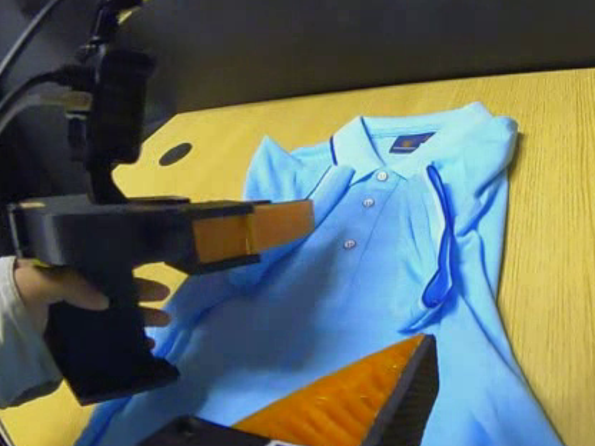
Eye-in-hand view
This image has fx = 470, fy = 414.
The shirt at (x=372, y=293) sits 302mm from the camera.
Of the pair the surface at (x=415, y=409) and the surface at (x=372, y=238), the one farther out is the surface at (x=372, y=238).
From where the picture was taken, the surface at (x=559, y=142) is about 334mm away.
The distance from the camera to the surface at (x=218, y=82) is 657mm.
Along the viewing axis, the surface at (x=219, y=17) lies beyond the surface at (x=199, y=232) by 323mm.
